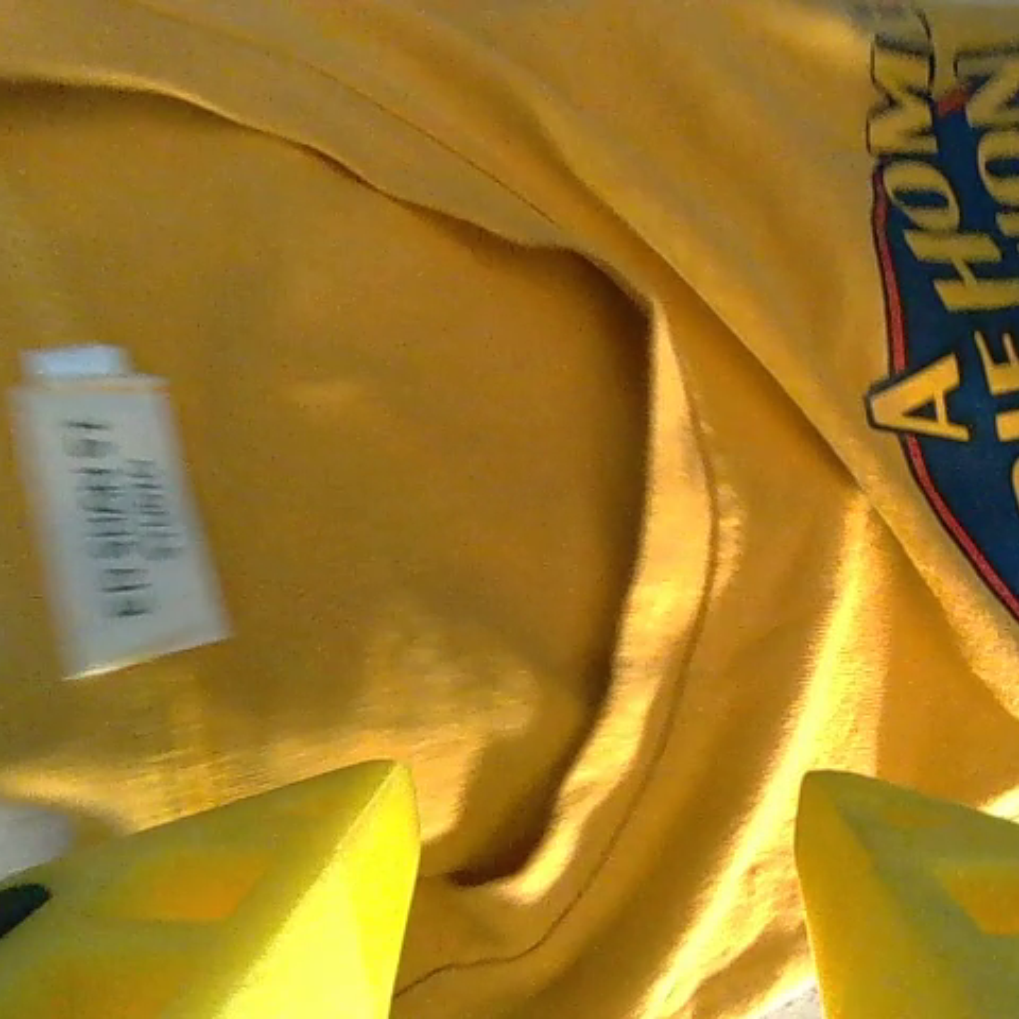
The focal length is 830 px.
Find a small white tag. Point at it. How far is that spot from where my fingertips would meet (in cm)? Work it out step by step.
Where the fingertips would meet: pixel (605, 812), depth ≈ 9.3 cm
Small white tag: pixel (124, 550), depth ≈ 10.8 cm
Ahead = object depth - fingertip depth = 10.8 - 9.3 = 1.5 cm
Right of the fingertips ≈ -6.3 cm
Down from the fingertips ≈ -2.9 cm
Straight-line distance = √(ahead² + right² + down²) = √(1.5² + (-6.3)² + (-2.9)²) = 7.1 cm
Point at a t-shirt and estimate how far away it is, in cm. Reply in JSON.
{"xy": [701, 404], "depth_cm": 14.9}
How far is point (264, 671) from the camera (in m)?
0.110
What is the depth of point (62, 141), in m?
0.118
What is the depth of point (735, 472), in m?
0.150
